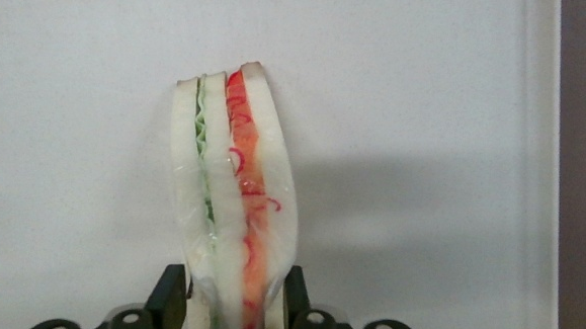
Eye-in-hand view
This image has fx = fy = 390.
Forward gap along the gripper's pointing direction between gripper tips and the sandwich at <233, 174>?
0.2 inches
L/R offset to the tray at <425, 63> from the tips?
right 4.0 inches
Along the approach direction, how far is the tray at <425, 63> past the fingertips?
2.6 inches
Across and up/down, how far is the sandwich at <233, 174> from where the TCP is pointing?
left 0.0 inches, up 1.8 inches
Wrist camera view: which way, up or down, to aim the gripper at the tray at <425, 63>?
up
